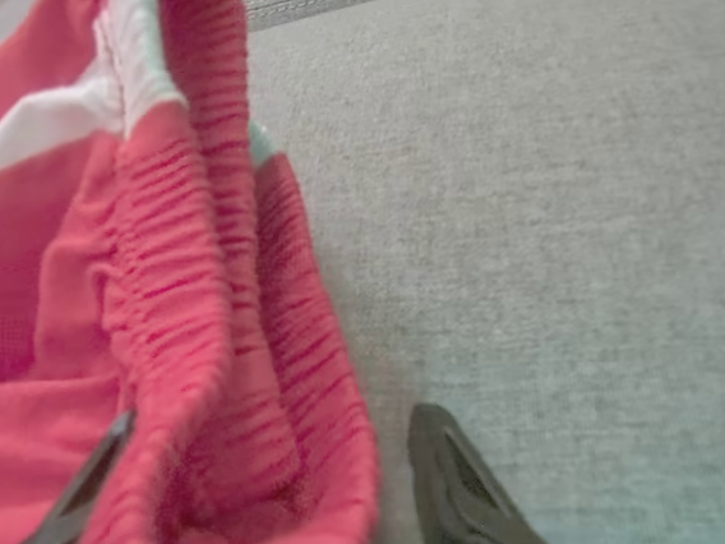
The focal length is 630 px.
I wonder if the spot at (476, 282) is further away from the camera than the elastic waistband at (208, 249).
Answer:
Yes.
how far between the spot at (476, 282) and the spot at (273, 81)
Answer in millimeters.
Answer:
122 millimeters.
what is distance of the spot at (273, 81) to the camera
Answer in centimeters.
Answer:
21.1 centimeters.
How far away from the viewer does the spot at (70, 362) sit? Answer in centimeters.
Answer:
10.3 centimeters.
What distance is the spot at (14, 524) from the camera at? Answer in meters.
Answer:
0.086 meters.
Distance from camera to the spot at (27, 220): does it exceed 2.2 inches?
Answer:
Yes.
